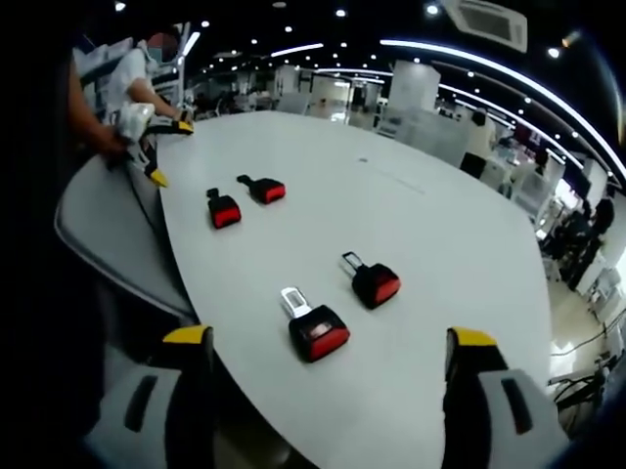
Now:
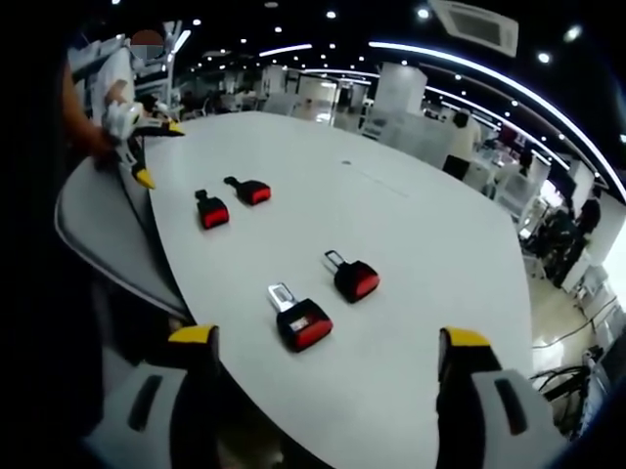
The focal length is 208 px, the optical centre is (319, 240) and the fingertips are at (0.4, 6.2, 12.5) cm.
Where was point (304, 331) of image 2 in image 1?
[318, 340]
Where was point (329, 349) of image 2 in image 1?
[345, 359]
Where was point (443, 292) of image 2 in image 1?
[463, 296]
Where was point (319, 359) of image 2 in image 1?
[334, 369]
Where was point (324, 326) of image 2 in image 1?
[340, 335]
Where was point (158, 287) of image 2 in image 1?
[165, 290]
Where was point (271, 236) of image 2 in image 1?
[285, 237]
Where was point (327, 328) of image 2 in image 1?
[343, 337]
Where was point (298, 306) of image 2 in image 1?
[313, 312]
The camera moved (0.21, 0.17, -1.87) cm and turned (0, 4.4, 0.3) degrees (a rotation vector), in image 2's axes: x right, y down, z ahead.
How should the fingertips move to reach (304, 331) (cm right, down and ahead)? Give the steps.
In image 1: (318, 340)
Lens distortion: small
Corrected for the turn = (318, 340) rotated by (0, -4.4, -0.3) degrees = (303, 340)
Shift in y = 340 - 331 = 9 px, too small to triangulate
Estimated depth ~ 19.9 cm
Right of the camera ~ -1.6 cm
Down from the camera ~ 9.4 cm
Offset = (right, down, depth) - fingertips = (-1.6, 9.4, 19.9) - (0.4, 6.2, 12.5) = (-2.0, 3.2, 7.4) cm
If I closed now, would that point be between the fingertips? no
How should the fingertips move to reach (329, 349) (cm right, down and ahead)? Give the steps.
In image 1: (345, 359)
Lens distortion: too large to triangulate
Estimated depth ~ 20.8 cm
Right of the camera ~ 1.0 cm
Down from the camera ~ 12.1 cm
Offset = (right, down, depth) - fingertips = (1.0, 12.1, 20.8) - (0.4, 6.2, 12.5) = (0.6, 5.9, 8.3) cm
If I closed now, would that point be between the fingertips? no
